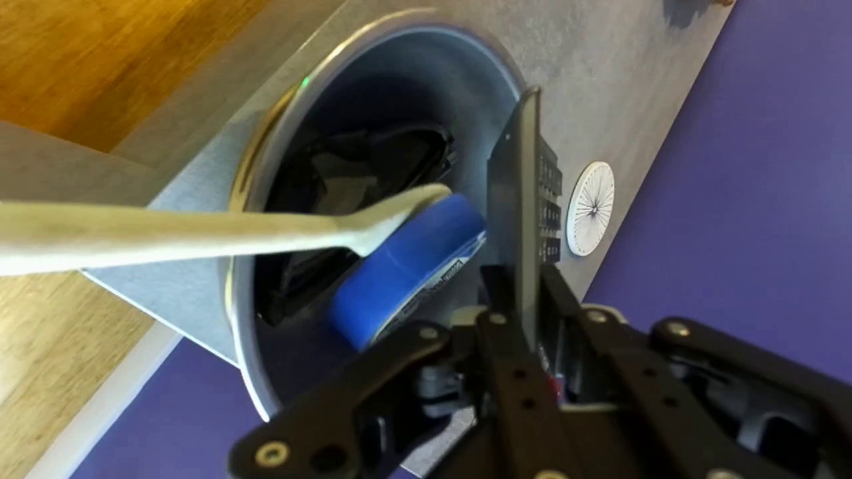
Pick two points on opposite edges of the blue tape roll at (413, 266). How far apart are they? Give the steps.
True span ≈ 8.5 cm
Edge pixels: (336, 330), (474, 210)
Span in the image = √((474 - 336)² + (330 - 210)²) = 183 px
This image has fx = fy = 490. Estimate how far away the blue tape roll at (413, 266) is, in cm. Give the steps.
Distance = focal length · true span / span in the image = 490 · 8.5 / 183 = 22.8 cm
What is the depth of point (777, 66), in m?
0.70
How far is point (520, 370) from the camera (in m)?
0.10
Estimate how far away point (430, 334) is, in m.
0.12
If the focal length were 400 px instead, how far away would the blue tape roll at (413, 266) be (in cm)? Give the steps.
Distance = focal length · true span / span in the image = 400 · 8.5 / 183 = 18.6 cm
